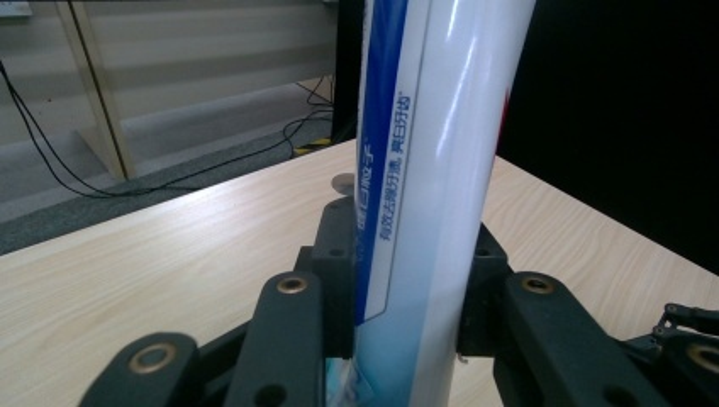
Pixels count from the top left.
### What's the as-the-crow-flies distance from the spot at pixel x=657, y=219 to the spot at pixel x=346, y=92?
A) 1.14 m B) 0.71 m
A

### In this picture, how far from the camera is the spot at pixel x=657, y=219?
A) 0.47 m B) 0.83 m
B

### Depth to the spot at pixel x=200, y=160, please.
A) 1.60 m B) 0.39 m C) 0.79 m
A

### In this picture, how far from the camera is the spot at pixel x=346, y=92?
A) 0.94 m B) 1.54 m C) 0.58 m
B

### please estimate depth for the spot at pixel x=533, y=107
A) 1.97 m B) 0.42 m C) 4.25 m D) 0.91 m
D

